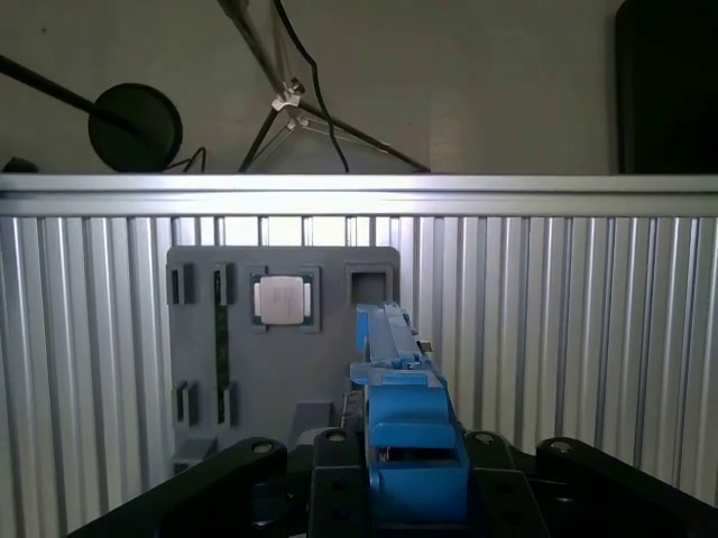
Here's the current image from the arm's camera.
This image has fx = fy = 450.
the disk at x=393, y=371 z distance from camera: 125 mm
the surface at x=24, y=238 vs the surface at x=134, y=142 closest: the surface at x=24, y=238
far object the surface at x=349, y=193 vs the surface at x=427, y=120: the surface at x=427, y=120
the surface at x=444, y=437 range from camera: 104 mm
